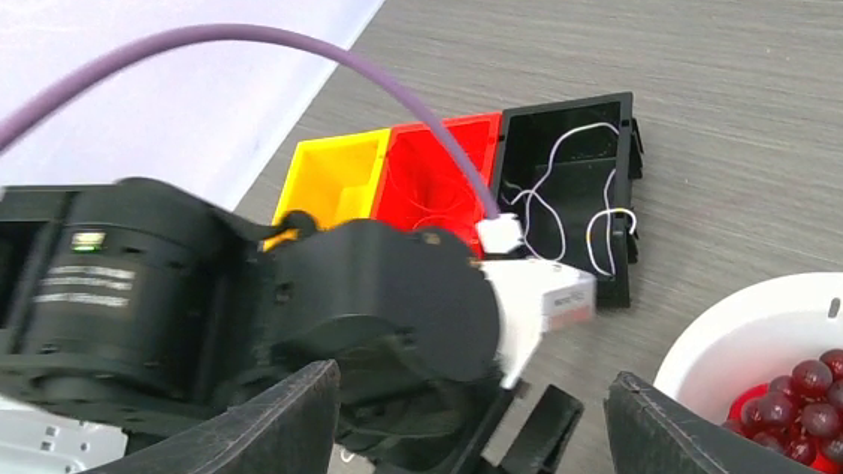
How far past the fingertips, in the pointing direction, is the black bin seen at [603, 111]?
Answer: 383 mm
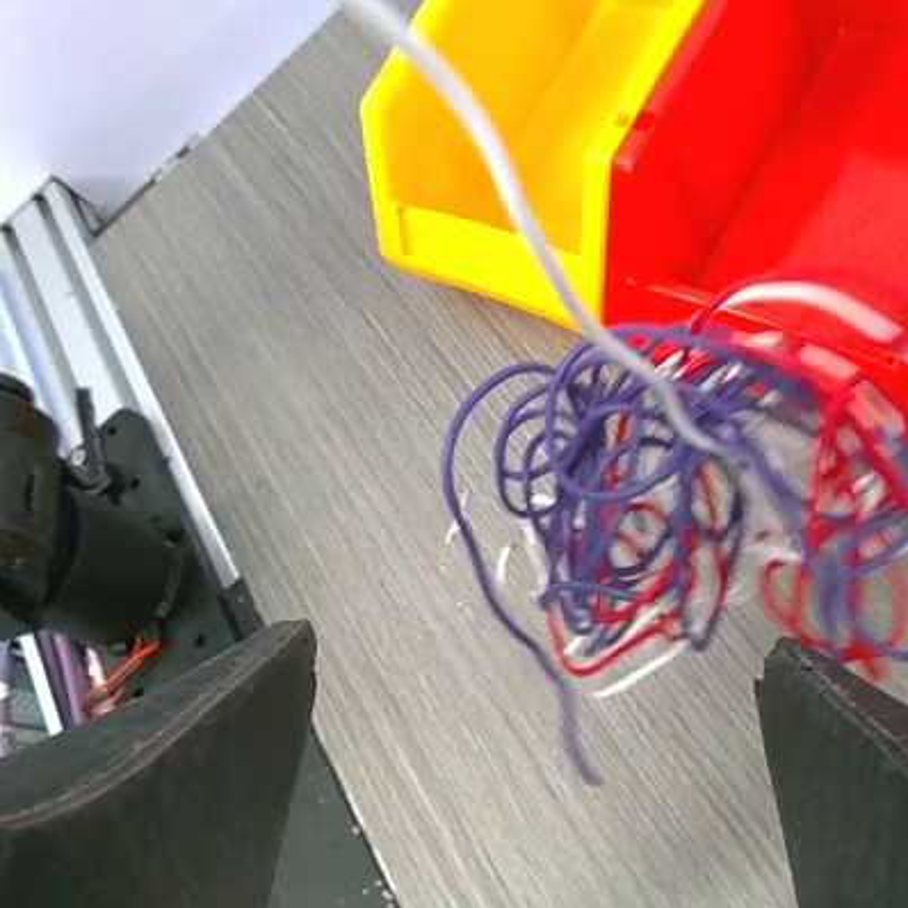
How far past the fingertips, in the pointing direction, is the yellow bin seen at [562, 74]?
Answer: 352 mm
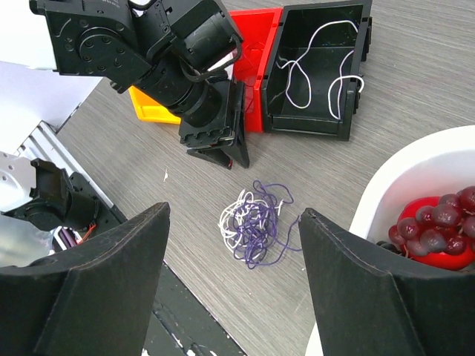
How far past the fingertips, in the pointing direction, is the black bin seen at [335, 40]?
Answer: 358 mm
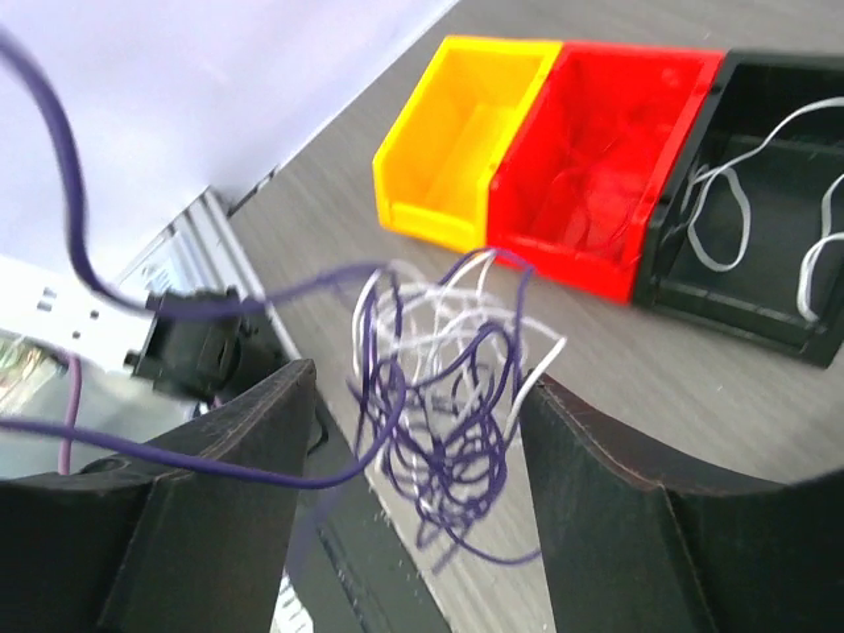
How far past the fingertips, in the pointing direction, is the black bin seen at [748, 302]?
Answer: 129 mm
